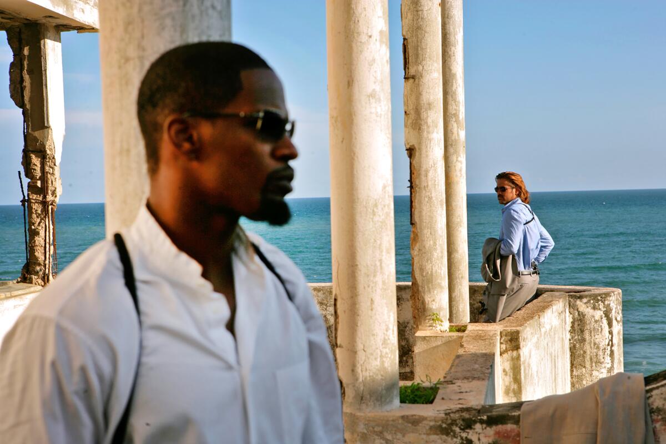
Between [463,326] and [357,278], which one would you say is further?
[463,326]

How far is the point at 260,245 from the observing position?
1.89 metres

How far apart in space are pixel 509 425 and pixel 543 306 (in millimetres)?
4080

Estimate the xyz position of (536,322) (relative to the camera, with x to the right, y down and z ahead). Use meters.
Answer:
(2.07, 1.01, 8.30)

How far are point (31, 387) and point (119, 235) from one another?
366 mm

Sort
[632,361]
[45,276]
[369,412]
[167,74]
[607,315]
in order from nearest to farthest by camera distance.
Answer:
[167,74]
[369,412]
[607,315]
[45,276]
[632,361]

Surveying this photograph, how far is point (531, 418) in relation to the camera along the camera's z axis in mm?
4793

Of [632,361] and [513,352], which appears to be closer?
[513,352]

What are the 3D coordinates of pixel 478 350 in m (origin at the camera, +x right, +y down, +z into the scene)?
(1.25, 1.11, 7.07)

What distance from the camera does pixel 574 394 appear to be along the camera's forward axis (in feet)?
15.3

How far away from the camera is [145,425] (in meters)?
1.48

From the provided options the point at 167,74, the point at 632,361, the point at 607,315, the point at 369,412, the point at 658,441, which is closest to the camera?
the point at 167,74

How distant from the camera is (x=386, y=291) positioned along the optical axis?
5207mm

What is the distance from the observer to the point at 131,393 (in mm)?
1479

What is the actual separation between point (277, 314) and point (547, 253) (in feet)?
23.9

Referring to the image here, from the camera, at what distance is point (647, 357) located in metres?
32.4

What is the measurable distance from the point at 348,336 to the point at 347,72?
5.45ft

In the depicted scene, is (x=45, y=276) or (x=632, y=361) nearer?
(x=45, y=276)

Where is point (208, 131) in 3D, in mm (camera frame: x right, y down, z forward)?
(-248, -180, 1631)

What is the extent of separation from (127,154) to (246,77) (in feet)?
1.30

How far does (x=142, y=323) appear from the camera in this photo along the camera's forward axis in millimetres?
1506

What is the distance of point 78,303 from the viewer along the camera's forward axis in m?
1.43

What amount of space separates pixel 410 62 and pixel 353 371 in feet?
12.8
